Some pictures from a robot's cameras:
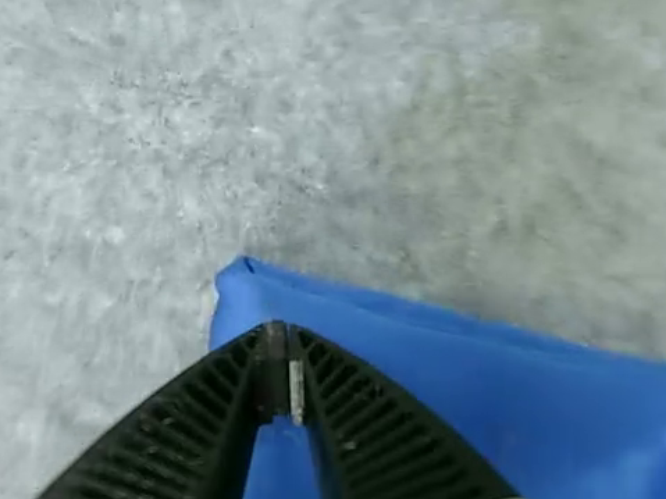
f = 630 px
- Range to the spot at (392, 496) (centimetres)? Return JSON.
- {"estimate_cm": 8.3}
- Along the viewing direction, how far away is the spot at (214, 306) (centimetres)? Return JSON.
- {"estimate_cm": 14.9}
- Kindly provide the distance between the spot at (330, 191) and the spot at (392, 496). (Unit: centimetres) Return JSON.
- {"estimate_cm": 8.2}
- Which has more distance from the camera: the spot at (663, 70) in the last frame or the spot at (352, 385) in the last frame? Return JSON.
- {"estimate": "spot at (663, 70) in the last frame"}
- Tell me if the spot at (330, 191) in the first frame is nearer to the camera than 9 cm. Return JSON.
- {"estimate": false}
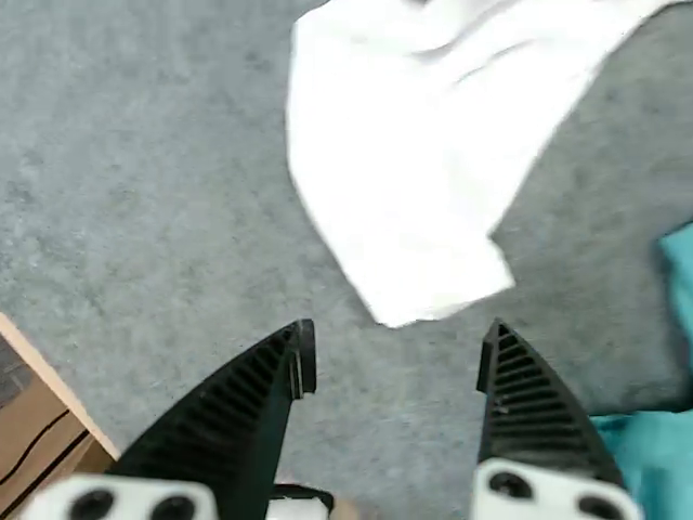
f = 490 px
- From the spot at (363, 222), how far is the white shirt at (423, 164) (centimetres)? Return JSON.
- {"estimate_cm": 3.6}
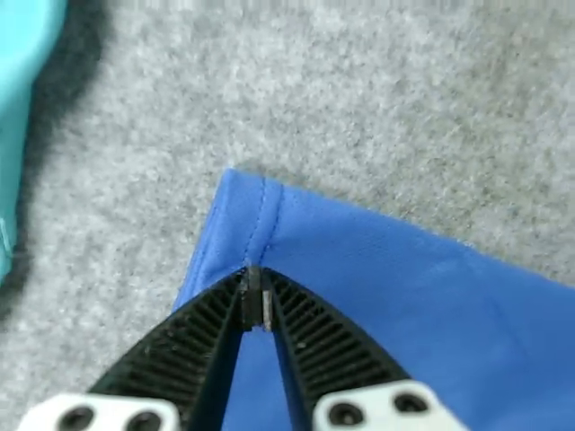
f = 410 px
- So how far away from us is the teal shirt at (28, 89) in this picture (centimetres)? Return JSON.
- {"estimate_cm": 10.3}
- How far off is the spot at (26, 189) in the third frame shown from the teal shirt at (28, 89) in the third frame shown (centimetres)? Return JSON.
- {"estimate_cm": 3.6}
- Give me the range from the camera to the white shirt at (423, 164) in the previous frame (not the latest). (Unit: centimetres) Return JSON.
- {"estimate_cm": 19.7}
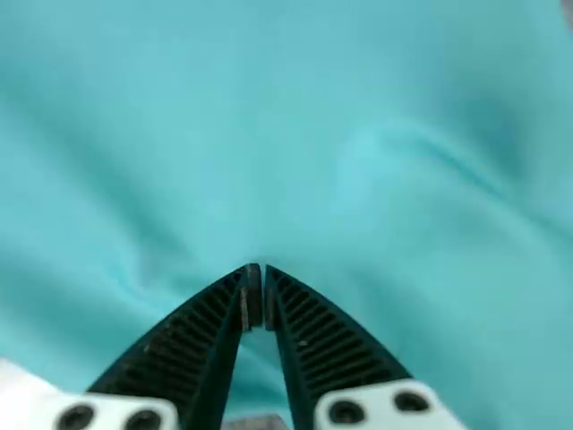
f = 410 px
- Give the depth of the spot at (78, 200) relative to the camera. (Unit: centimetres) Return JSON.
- {"estimate_cm": 14.2}
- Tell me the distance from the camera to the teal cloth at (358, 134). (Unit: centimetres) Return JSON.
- {"estimate_cm": 14.0}
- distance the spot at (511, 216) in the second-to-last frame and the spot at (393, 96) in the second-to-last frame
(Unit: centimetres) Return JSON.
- {"estimate_cm": 5.7}
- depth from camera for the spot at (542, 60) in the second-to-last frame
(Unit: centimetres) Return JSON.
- {"estimate_cm": 12.5}
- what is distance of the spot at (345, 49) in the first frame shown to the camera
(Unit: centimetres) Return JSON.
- {"estimate_cm": 14.6}
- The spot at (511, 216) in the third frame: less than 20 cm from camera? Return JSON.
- {"estimate": true}
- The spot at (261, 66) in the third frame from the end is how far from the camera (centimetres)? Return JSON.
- {"estimate_cm": 21.0}
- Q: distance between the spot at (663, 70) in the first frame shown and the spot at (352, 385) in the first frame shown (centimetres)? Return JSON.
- {"estimate_cm": 11.9}
